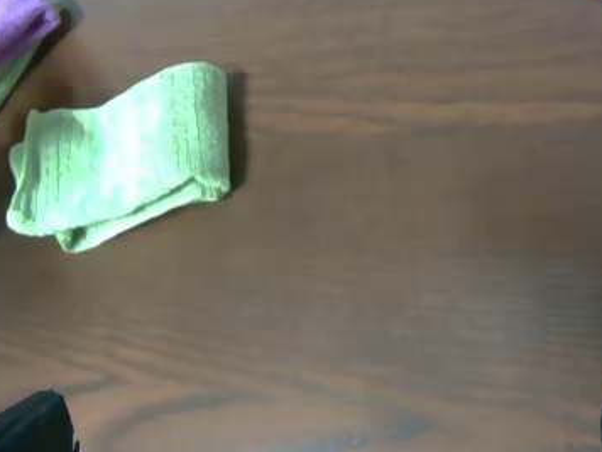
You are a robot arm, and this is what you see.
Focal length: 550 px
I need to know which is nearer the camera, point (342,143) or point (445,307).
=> Point (445,307).
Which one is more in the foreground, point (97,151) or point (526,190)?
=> Point (526,190).
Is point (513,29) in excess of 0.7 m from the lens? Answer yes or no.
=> No.
